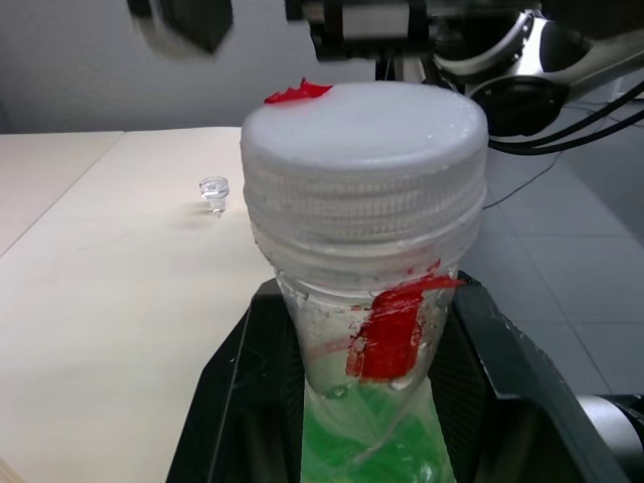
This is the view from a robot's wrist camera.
Estimate the distance from the camera to the point at (628, 66). Measure in metres. Answer: roughly 0.241 meters
Work out how far the point at (628, 66) is from the point at (359, 463). Measure in metres. Answer: roughly 0.282 meters
Tell me the distance from the camera to the point at (333, 422). Measure in metres. Answer: roughly 0.082 meters
From the camera's point of view, is the point at (87, 257) or the point at (366, 377) farther away? Answer: the point at (87, 257)
Depth of the point at (359, 463) from the viewer? Measure in metres. Answer: roughly 0.091 meters
Find the distance between the point at (354, 343) and the point at (333, 422). Measure in metres. Answer: roughly 0.027 meters
Find the real distance, not the image one, between the point at (530, 51) and the point at (366, 377). Measure in metres. Answer: roughly 0.281 meters
how far away is the point at (530, 51) from the camera in this shot
Measure in metres. Answer: roughly 0.265 meters
